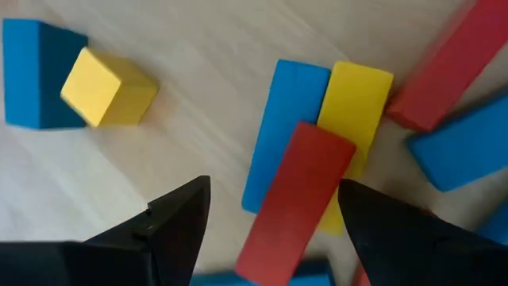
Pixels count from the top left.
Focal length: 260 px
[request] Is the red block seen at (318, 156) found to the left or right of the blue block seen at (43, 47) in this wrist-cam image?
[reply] right
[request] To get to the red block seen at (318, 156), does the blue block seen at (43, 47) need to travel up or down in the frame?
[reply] down
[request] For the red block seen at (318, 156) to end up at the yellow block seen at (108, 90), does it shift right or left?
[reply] left
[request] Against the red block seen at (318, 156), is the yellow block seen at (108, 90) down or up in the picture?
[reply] up
